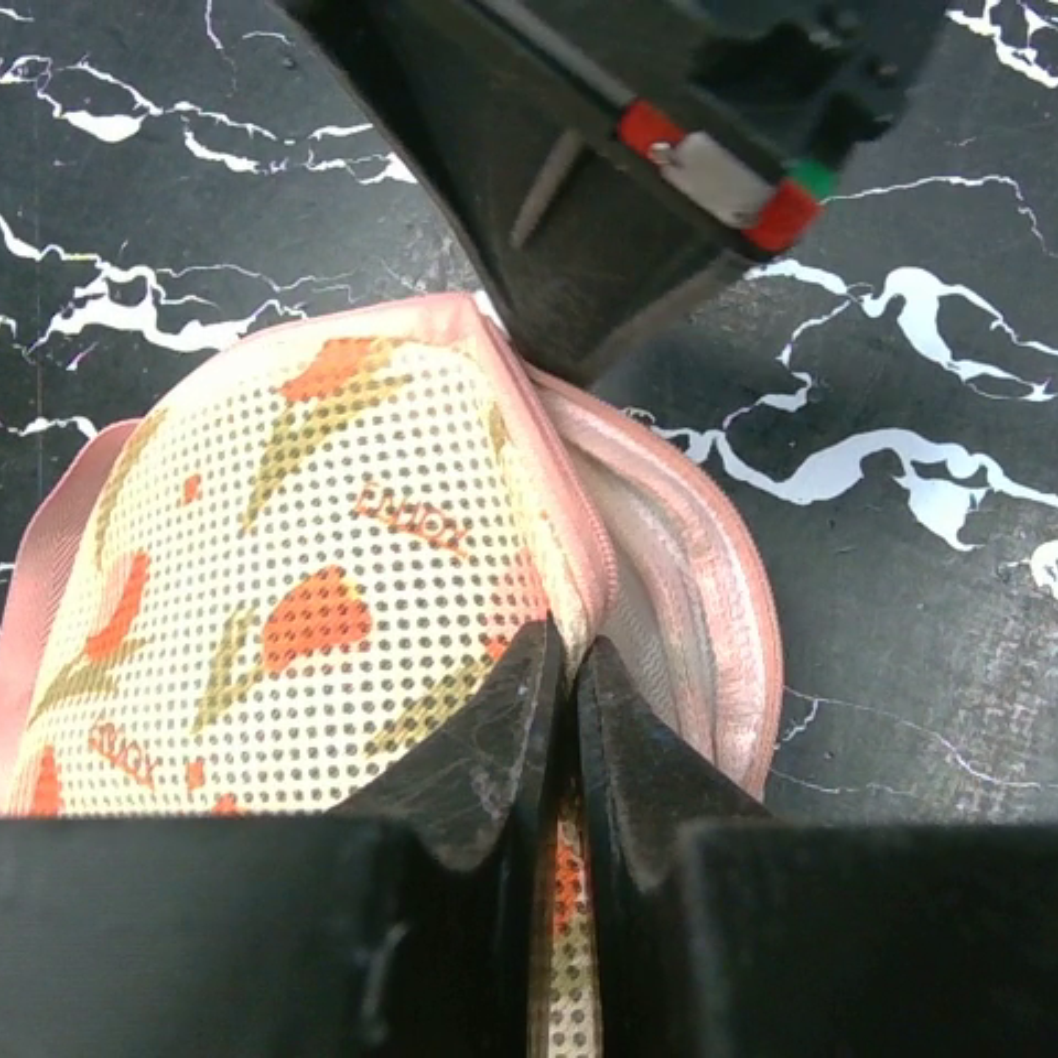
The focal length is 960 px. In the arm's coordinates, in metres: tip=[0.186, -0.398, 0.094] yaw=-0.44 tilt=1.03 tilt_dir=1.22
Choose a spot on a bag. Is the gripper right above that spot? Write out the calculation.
Bag: at (283, 596)
Going straight down, the gripper lands at: (631, 666)
Gap right in the picture ≈ -0.053 m
Gap up in the picture ≈ 0.012 m
Picture right, in the arm's axes = (cos(yaw), sin(yaw)) = (cos(-0.44), sin(-0.44)) = (0.905, -0.426)
Picture up, in the arm's axes = (-sin(yaw), cos(yaw)) = (0.426, 0.905)
Move = gap right × picture right + gap up × picture up = -0.053 × (0.905, -0.426) + 0.012 × (0.426, 0.905) = (-0.043, 0.033) m
New position = tip + move = (0.186, -0.398) + (-0.043, 0.033) = (0.143, -0.365) m
Length of the move = √((-0.043)² + 0.033²) = 0.054 m
Lined up (within 0.02 m)? 0.054 ≥ 0.02, so no
